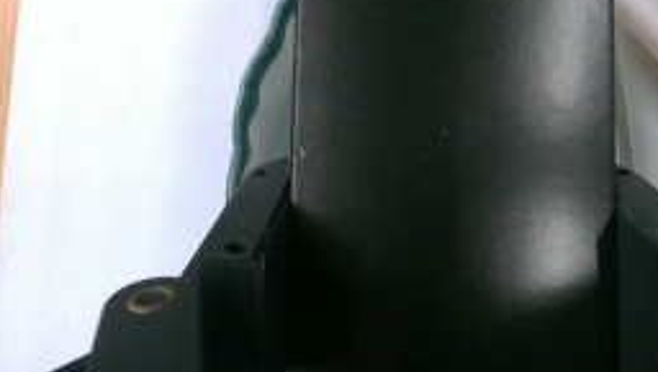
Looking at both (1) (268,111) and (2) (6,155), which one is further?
(2) (6,155)

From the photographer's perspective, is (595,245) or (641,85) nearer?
(595,245)

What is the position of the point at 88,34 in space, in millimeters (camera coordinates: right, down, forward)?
(-147, -94, 351)

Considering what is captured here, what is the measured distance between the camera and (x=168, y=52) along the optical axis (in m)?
0.322

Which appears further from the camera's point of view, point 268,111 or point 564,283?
point 268,111

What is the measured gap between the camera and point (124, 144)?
0.335 meters

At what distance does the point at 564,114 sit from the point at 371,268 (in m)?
0.038

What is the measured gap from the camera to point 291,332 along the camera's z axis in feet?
0.289

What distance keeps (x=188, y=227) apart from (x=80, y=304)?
3.64 inches

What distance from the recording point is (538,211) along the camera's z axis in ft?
0.269

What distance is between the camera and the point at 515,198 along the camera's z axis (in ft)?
0.271

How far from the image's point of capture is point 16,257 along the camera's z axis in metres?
0.374

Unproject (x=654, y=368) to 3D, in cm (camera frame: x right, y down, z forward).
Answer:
(4.4, 2.5, 7.2)

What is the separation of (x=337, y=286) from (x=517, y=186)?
0.031 m

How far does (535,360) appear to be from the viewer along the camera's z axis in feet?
0.263

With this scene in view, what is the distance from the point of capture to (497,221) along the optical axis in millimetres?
83

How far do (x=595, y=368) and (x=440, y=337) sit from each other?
2.3 cm

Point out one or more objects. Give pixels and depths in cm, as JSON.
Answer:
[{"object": "dark cylinder", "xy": [456, 116], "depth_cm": 8.5}]
